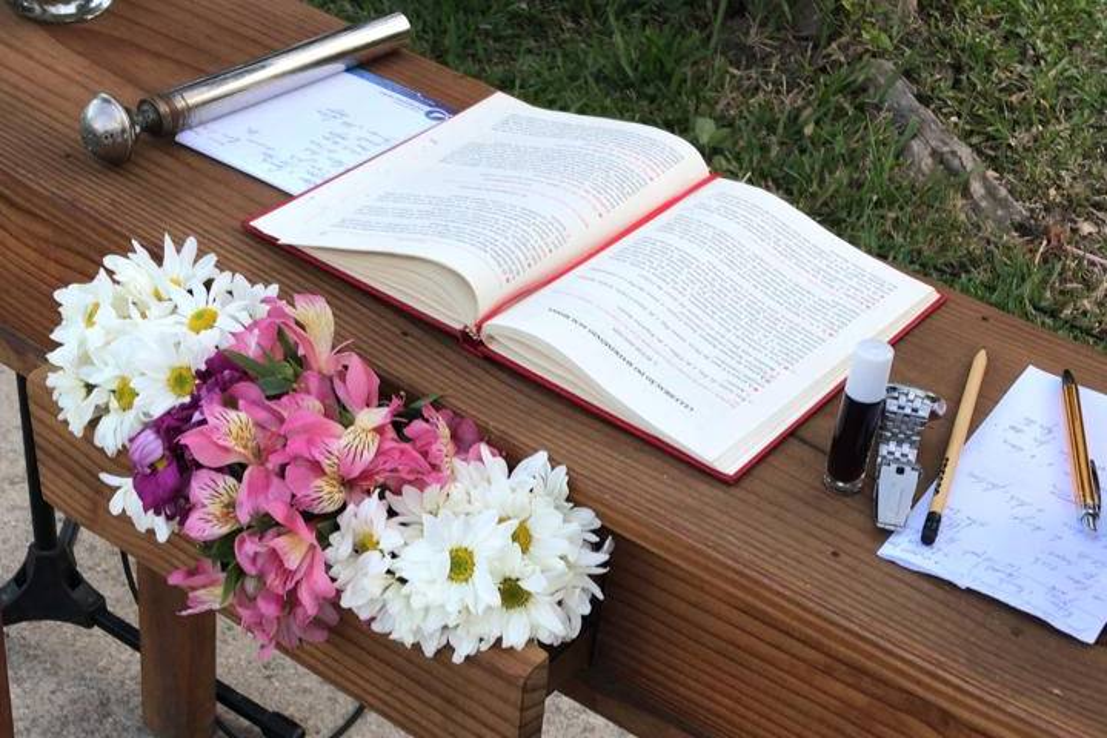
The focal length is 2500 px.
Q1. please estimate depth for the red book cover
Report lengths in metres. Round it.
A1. 1.5

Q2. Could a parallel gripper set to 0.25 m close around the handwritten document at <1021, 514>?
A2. yes

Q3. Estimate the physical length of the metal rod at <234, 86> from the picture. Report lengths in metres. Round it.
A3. 0.2

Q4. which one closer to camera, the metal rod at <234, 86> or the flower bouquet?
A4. flower bouquet

